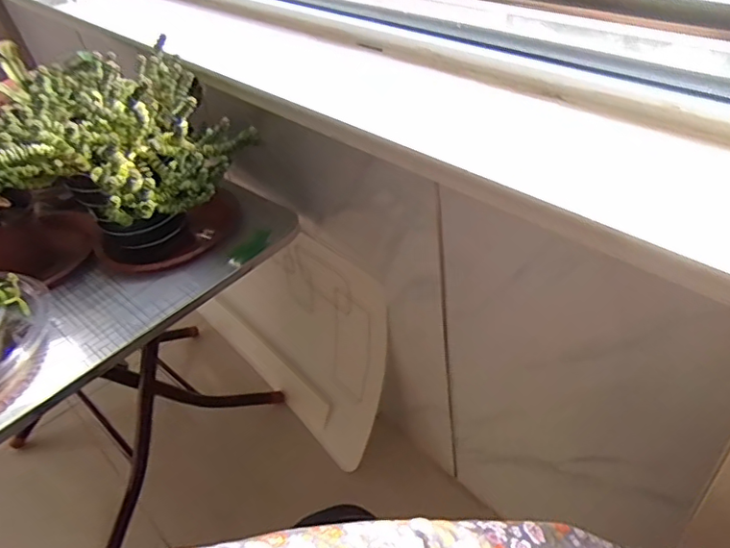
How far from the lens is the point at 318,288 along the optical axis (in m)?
1.040

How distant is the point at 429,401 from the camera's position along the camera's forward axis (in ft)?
3.295

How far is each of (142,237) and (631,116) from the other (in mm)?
647

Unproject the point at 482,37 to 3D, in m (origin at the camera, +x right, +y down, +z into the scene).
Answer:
(0.149, -0.298, 0.689)

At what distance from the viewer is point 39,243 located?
877 mm

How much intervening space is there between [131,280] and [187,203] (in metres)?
0.158

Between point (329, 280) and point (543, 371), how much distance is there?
0.441 m

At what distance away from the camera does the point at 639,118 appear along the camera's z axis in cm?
54.6

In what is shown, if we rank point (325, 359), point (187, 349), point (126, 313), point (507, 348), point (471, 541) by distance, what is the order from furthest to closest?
point (187, 349), point (325, 359), point (126, 313), point (507, 348), point (471, 541)

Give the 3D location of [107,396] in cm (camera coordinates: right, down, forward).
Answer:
(-53.8, 25.7, 120.5)

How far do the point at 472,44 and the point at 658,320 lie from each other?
404 millimetres

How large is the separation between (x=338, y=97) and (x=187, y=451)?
1025mm

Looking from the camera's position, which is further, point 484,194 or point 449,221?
point 449,221

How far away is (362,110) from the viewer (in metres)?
1.632

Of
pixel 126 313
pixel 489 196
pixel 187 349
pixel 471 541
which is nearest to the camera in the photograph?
pixel 471 541

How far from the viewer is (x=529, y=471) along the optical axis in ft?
2.673

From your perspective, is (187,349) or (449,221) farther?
(187,349)

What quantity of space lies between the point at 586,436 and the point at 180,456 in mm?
921

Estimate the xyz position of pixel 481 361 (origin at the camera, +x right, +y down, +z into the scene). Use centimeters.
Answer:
(16.2, 12.2, 75.6)

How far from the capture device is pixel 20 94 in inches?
35.75

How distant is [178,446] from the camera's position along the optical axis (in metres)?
1.252

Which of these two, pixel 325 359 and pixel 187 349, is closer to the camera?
pixel 325 359

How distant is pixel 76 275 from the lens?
832mm
